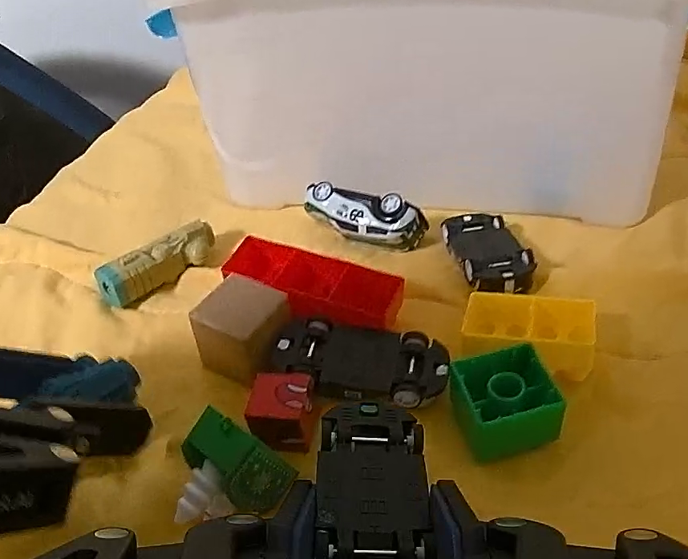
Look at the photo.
| est. distance the point at (154, 334) to the point at (325, 238) (millimeters) | 101 |
| farther from camera (the point at (89, 266) vs the point at (478, 61)) | point at (89, 266) |
| which nearer the point at (325, 238) vs the point at (594, 126) | point at (594, 126) |
| camera range to the point at (568, 347) (millimeters) | 205 |
| measured depth of the point at (154, 334) (millimeters) | 269 |
| depth to the point at (676, 118) (millimeters) | 396 |
| straight-line distance the point at (89, 266) to the point at (478, 61) (millimeters) | 229 |
